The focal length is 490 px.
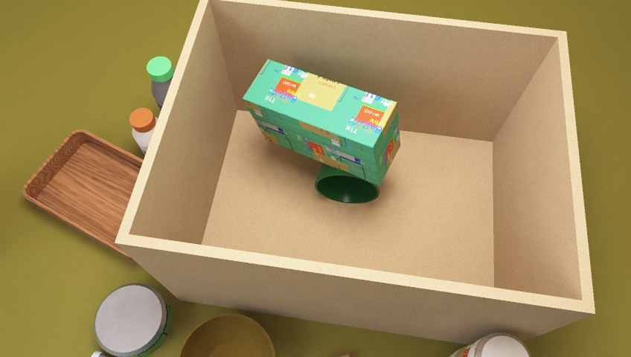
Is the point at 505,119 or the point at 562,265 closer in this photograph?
the point at 562,265

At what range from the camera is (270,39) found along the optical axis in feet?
1.93

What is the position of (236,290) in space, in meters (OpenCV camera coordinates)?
(-0.083, 0.118, 0.512)

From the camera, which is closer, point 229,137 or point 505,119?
point 505,119

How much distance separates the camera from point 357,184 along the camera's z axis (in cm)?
67.1

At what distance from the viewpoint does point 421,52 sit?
0.57 m

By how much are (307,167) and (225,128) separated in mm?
128

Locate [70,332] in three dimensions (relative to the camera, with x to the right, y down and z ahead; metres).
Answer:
(-0.300, 0.189, 0.597)

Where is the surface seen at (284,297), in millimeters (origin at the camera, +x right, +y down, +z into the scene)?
(-32, 125, 510)

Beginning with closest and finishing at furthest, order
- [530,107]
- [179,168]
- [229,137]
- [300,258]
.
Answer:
[179,168], [530,107], [300,258], [229,137]

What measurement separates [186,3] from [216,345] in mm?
575

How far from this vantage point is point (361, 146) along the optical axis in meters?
0.51

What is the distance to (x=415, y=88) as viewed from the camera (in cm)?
63.0

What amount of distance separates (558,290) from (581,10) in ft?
1.97

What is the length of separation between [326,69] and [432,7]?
0.32m

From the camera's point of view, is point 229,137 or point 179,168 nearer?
point 179,168

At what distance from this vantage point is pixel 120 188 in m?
0.68

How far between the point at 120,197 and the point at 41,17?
15.36 inches

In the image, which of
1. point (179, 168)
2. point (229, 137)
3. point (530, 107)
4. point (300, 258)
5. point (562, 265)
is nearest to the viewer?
point (562, 265)

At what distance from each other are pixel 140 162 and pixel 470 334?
0.47m

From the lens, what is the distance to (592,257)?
636 mm

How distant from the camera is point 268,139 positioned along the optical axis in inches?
24.97

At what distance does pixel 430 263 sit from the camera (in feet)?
2.07
